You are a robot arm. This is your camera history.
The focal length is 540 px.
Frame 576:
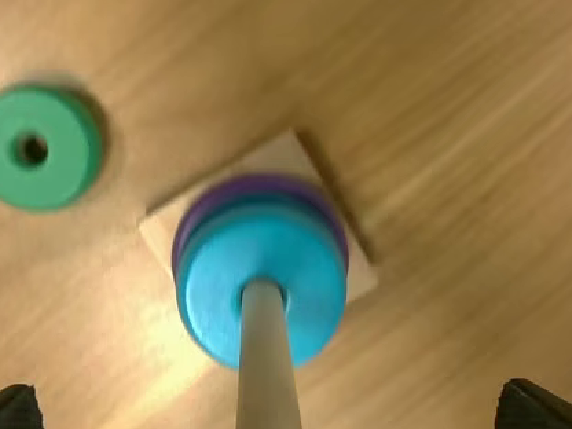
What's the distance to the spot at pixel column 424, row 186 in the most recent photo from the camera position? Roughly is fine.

11 inches.

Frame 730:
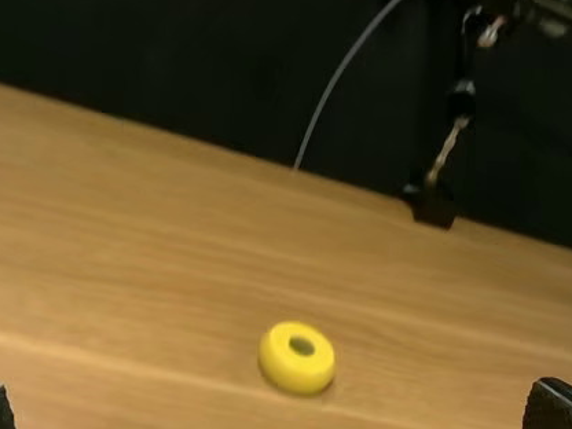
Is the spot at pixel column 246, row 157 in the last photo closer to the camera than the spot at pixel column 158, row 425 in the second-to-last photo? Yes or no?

No.

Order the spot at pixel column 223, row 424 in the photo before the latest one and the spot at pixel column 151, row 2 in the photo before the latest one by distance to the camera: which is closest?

The spot at pixel column 151, row 2 in the photo before the latest one.

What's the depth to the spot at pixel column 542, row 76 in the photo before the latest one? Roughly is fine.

10 inches.

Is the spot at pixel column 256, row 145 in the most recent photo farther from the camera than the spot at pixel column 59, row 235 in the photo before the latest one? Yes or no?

Yes.

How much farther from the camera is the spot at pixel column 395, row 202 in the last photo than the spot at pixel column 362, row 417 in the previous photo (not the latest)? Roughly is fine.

14 inches.

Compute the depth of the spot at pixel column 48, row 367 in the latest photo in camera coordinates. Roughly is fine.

11 inches.

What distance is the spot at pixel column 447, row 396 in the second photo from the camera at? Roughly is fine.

14 inches.

